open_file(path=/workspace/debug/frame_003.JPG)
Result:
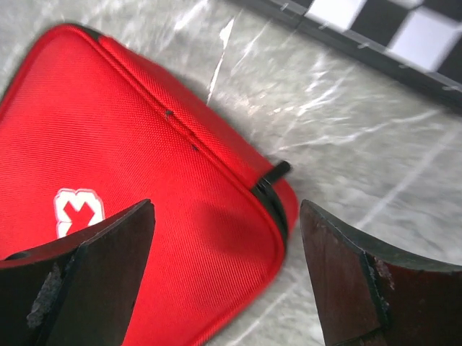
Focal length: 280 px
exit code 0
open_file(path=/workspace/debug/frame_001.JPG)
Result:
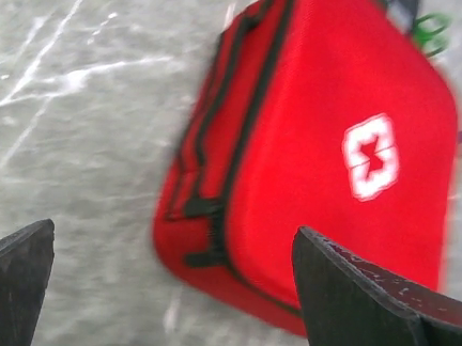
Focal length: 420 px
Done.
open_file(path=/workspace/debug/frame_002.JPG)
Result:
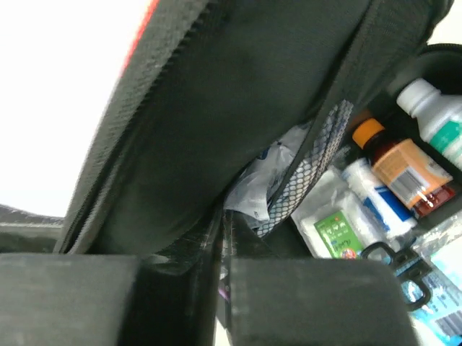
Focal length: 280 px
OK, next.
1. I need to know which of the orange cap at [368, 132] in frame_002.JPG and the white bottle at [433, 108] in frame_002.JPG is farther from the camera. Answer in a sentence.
That's the orange cap.
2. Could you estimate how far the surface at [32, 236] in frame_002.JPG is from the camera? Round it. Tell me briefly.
4 inches, roughly.
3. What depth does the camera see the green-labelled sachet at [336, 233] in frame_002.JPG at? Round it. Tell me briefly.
About 12 inches.
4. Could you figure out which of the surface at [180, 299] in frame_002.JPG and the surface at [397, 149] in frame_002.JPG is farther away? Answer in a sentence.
The surface at [397, 149] in frame_002.JPG is further away.
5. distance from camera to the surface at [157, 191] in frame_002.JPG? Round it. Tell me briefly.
Roughly 3 inches from the viewpoint.
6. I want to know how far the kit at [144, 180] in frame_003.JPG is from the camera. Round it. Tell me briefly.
Maybe 8 inches.
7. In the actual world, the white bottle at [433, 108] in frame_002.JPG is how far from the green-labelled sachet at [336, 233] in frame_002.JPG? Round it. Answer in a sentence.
They're about 6 inches apart.
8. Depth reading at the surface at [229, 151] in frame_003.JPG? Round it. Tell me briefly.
Somewhere near 7 inches.
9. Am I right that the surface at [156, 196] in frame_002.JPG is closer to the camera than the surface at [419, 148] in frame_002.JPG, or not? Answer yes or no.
yes
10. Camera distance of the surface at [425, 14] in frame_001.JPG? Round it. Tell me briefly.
24 inches from the camera.
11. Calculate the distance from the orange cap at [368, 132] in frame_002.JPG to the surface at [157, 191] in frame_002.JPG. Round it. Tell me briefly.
roughly 10 inches
